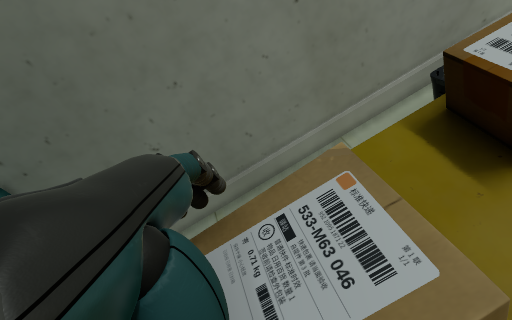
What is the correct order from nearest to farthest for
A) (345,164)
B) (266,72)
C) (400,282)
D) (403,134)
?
(400,282), (345,164), (403,134), (266,72)

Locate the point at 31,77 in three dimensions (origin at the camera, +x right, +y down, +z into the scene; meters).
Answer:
(-0.603, -0.221, 0.835)

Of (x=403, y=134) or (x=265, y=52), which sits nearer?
(x=403, y=134)

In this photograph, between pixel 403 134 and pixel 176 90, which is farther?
pixel 176 90

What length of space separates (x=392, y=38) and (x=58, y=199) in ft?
4.005

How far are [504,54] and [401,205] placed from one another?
0.188 m

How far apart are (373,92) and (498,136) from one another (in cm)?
98.1

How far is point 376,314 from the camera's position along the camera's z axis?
132 millimetres

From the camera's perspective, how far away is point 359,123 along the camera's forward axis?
1246 mm

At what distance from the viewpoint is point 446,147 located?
297mm

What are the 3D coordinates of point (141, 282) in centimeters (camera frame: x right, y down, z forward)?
(-2.9, 3.1, 7.9)

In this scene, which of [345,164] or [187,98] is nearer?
[345,164]

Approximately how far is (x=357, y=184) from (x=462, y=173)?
154 mm

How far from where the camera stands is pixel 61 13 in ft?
2.542

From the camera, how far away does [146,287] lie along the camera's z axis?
0.264 feet

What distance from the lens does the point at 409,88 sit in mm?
1217

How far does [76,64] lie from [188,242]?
934 millimetres

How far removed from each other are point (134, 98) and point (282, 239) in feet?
2.920

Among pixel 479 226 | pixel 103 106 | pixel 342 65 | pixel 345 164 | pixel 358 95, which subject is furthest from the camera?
pixel 358 95

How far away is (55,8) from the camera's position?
0.766m

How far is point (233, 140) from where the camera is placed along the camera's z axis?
113.5 cm

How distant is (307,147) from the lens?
4.063 feet

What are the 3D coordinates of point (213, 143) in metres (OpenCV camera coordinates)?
(-0.153, -0.059, 1.118)
